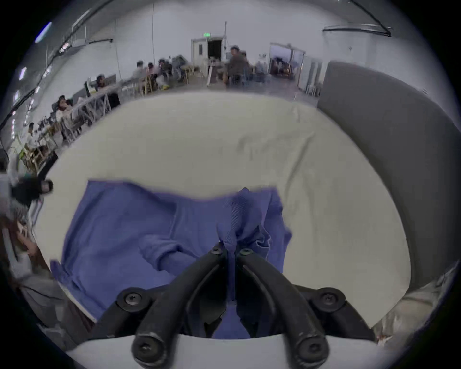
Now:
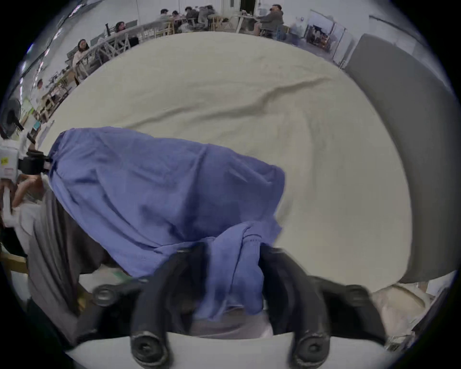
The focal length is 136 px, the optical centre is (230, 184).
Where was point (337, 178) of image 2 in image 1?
[330, 278]
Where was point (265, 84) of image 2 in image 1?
[258, 191]
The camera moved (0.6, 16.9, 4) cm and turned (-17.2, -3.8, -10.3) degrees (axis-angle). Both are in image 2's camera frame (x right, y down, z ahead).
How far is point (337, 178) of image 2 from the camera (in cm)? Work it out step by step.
Same point in image 1: (330, 278)
Lens distortion: too large to triangulate
Depth by eye ≈ 17.7 cm
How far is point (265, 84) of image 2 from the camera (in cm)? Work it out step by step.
Same point in image 1: (258, 191)
Lens distortion: too large to triangulate
Depth by eye ≈ 25.4 cm
